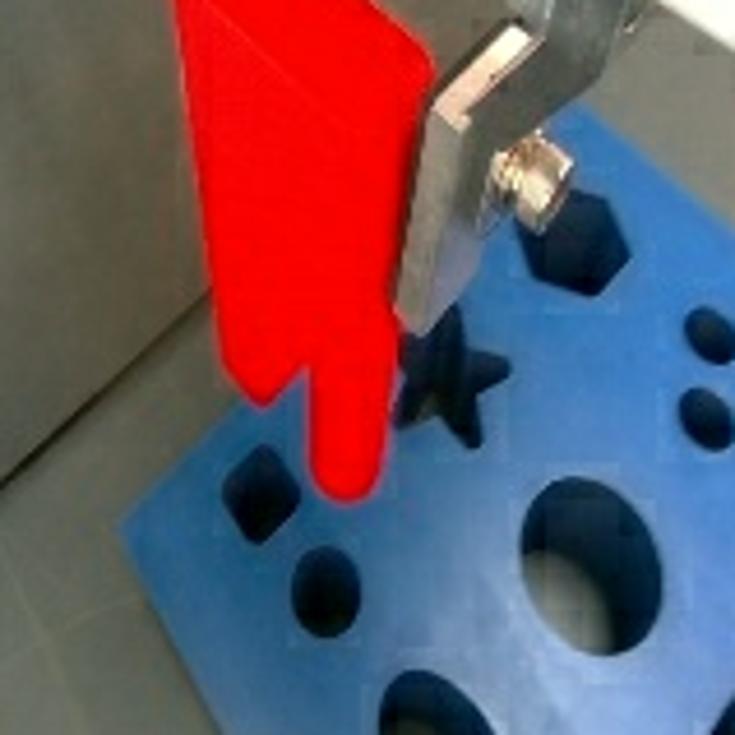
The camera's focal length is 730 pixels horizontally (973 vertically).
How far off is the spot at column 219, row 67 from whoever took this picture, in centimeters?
12.8 cm
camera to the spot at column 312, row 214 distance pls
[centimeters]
13.0 cm
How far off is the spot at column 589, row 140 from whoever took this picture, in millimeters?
308 mm
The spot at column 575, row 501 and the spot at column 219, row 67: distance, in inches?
7.0 in
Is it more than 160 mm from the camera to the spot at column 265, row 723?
yep
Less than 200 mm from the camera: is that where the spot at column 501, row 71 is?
yep
